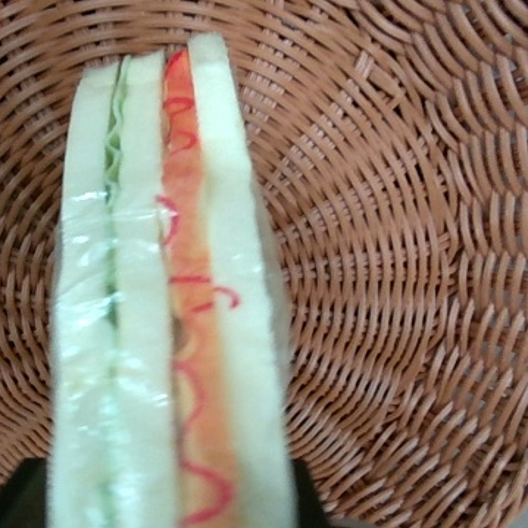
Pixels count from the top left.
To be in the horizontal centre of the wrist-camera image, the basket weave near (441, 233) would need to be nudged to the left.
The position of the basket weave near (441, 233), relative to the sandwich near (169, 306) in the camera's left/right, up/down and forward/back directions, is 95mm right, 26mm up and 86mm forward.
